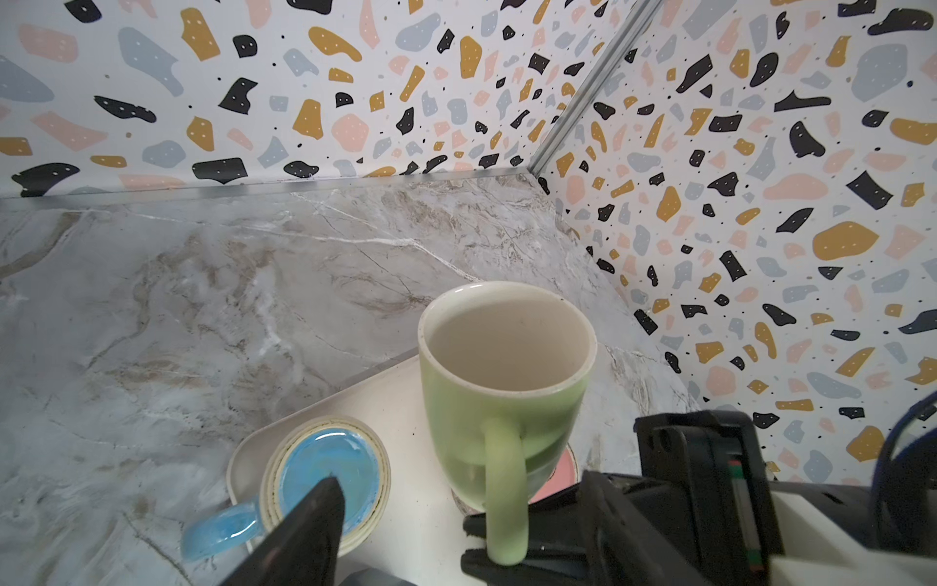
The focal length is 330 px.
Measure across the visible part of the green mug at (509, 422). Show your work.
Real size ≈ 6.5 cm
Edges: (423, 393), (567, 442)
Apparent size = √((567 − 423)² + (442 − 393)²) = 152 px
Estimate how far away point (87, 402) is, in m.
0.27
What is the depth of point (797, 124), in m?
0.53
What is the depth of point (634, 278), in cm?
75.8
